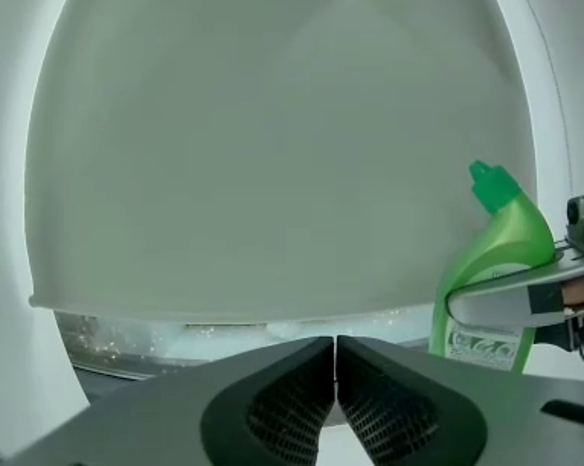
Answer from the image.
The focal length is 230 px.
Input: From where this photo was taken, how far away is the point at (374, 405)? Answer in a sentence.
Output: Measured from the camera, the point at (374, 405) is 7.3 cm away.
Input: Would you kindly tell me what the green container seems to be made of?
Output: Plastic, it seems.
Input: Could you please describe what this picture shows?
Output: A gripper's dark fingers are at the bottom of a wide-angle view of a large, plain grey-white surface, with a green bottle held by another gripper at the right.
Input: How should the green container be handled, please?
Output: Gently, keeping it upright and closed.
Input: So which is further, the point at (398, 273) or the point at (241, 383)? Answer in a sentence.
Output: Seen from the camera, of the point at (398, 273) and the point at (241, 383) the further one is the point at (398, 273).
Input: What's the z-distance of the point at (388, 270) from the camera? Answer in a sentence.
Output: The camera depth at the point at (388, 270) is 26.3 cm.
Input: Check whether the distance from the camera to the bottle at (506, 255) exceeds 24 cm.
Output: no
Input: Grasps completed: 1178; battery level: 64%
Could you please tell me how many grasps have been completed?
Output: 1178 grasps
